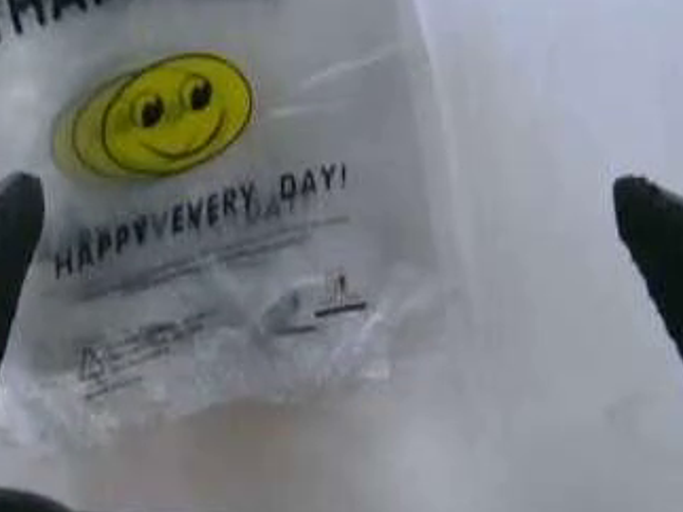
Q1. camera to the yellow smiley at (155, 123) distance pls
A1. 48.4 cm

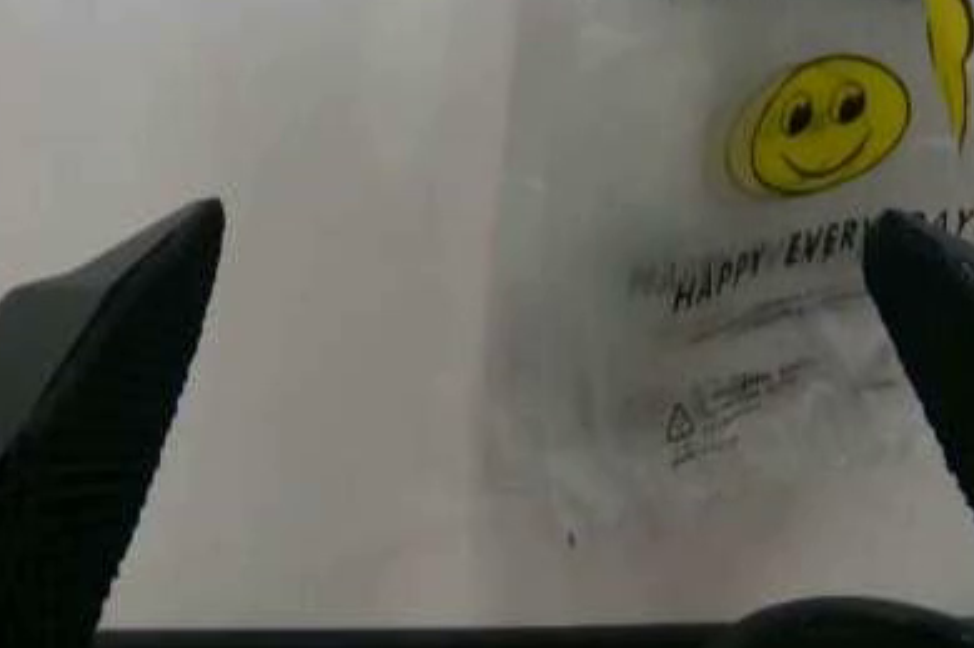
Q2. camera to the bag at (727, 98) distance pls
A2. 43.2 cm

